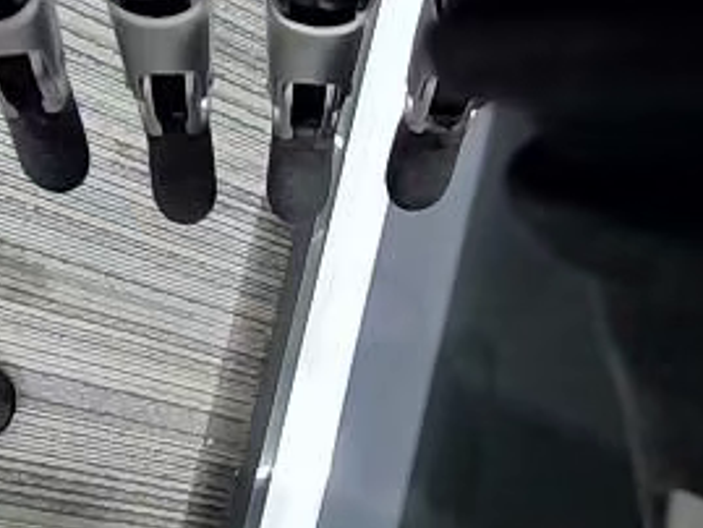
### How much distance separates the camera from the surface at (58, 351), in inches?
Looks like 20.2 in.

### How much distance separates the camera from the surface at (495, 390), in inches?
Looks like 21.1 in.

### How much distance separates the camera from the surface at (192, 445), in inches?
Looks like 21.8 in.

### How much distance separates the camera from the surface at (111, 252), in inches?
Looks like 21.1 in.

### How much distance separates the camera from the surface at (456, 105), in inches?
Looks like 5.7 in.

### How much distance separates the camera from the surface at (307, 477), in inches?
Looks like 18.2 in.

